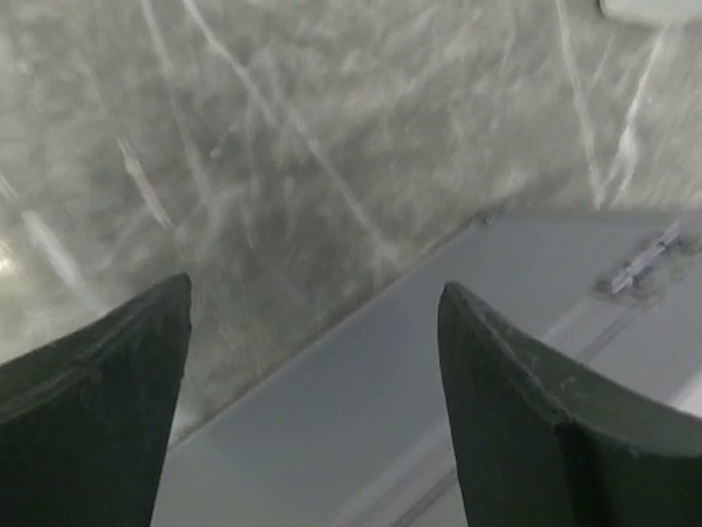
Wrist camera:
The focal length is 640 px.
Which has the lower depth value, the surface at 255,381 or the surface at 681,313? the surface at 681,313
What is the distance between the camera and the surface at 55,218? 23.0 cm
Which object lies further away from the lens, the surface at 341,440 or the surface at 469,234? the surface at 469,234
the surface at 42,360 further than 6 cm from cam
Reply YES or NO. YES
